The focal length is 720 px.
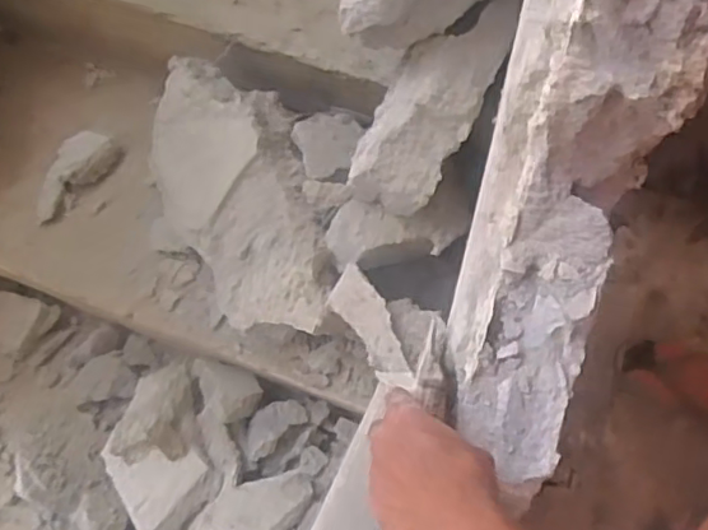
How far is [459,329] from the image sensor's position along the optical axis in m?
0.593

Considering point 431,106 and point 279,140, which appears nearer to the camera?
point 431,106

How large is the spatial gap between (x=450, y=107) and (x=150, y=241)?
1.509ft

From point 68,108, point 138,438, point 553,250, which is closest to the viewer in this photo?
point 553,250

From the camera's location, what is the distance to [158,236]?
949 millimetres

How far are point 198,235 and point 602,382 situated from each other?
707 mm

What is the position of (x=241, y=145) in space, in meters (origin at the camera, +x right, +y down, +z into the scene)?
(-0.125, -0.132, 0.795)

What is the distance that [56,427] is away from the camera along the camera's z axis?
996 mm

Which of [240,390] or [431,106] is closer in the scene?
[431,106]

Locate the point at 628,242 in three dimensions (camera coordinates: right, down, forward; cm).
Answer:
(46.7, -3.8, 121.9)

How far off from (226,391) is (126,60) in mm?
490

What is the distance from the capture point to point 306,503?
908 mm

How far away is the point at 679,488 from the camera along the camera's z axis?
1.110m

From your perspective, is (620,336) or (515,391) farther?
(620,336)

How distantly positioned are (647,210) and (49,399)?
1017 mm

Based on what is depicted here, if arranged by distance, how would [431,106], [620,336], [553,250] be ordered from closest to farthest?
[553,250] < [431,106] < [620,336]

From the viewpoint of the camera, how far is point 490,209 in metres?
0.564

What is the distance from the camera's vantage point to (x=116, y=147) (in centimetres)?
99.9

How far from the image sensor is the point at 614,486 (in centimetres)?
110.6

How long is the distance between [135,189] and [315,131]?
296mm

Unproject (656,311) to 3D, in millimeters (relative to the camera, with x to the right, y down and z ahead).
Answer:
(512, 79, 1212)

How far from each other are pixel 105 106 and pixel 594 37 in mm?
789

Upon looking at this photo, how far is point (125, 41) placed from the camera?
3.231ft
